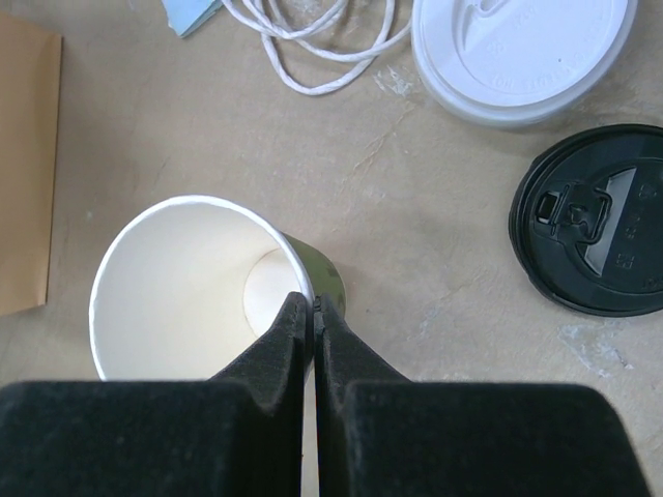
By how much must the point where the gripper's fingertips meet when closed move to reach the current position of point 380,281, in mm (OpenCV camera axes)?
(36, 2, 116)

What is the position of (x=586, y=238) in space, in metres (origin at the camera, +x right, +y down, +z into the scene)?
(0.119, -0.005, 0.213)

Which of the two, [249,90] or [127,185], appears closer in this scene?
[249,90]

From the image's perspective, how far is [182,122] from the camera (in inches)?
11.74

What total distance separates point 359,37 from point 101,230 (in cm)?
23.0

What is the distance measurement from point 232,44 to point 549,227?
213 mm

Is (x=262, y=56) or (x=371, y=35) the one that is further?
(x=262, y=56)

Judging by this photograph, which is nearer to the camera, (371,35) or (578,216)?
(578,216)

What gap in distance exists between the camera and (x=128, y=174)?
1.040ft

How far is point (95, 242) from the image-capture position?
0.33m

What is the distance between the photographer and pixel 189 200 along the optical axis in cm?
15.1

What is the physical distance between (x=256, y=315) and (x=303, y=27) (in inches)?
6.64

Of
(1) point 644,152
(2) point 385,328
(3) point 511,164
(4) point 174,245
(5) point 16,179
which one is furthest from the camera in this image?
(5) point 16,179

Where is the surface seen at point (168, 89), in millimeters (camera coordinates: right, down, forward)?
(-110, -107, 299)

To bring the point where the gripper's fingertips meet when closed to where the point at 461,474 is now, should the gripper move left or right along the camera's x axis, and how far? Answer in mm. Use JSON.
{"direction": "right", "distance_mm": 16}

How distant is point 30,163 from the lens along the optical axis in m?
0.31

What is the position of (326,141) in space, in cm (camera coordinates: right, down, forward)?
(-0.3, -6.3, 26.7)

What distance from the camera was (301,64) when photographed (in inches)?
10.48

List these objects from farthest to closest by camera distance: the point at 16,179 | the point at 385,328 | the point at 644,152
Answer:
the point at 16,179 → the point at 385,328 → the point at 644,152

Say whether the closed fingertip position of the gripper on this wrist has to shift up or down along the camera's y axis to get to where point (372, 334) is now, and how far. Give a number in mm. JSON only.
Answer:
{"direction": "down", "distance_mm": 34}

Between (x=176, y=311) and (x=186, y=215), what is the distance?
5.1cm

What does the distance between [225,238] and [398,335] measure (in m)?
0.12

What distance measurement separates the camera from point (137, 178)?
0.32m

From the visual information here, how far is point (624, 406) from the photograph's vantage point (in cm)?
23.0

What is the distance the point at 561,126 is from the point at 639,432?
159mm

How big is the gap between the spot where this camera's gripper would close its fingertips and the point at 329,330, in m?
0.04

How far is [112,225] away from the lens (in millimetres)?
327
